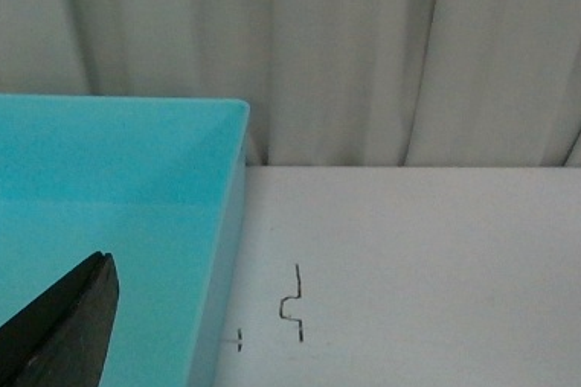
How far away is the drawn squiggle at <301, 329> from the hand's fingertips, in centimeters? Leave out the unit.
33
